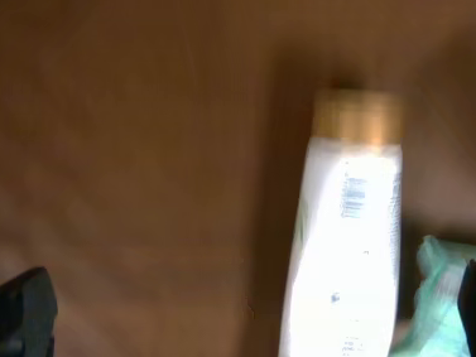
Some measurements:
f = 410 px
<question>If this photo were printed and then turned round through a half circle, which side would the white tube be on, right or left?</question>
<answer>left</answer>
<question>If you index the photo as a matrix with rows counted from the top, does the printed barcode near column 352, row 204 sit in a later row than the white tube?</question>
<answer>no</answer>
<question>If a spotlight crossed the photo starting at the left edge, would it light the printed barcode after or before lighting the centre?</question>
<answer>after</answer>
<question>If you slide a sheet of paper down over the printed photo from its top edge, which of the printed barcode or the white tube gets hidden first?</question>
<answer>the printed barcode</answer>
